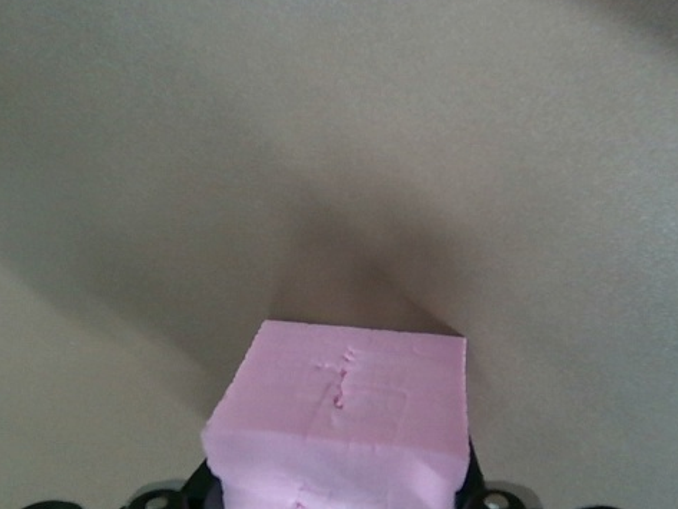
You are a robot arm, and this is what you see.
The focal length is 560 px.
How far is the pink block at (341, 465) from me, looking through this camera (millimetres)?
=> 123 millimetres
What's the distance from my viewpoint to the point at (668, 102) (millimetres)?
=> 137 millimetres
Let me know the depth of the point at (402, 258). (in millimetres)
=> 166 millimetres
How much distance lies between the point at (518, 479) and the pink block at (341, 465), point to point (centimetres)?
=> 8.8 centimetres
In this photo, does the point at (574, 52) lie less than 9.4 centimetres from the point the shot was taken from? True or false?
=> false
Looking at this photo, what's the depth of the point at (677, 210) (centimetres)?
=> 14.4 centimetres
